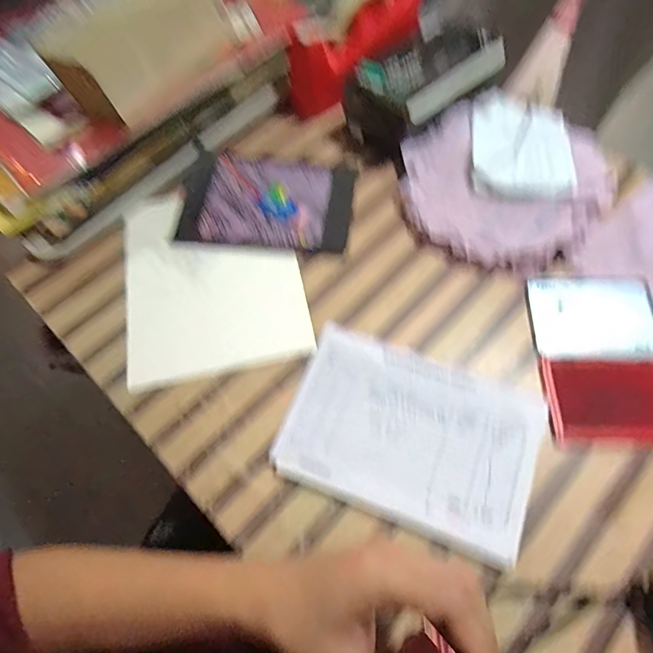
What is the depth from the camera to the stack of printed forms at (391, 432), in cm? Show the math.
Opposite edges: (297, 390), (531, 490)
Actual size parallel to the image plane ≈ 22.8 cm
Size in the image = sqrt((531 - 297)^2 + (490 - 390)^2) = 254 px
Focal length ≈ 440 px
Depth = focal length * actual size / size in the image = 440 * 22.8 / 254 = 39.5 cm
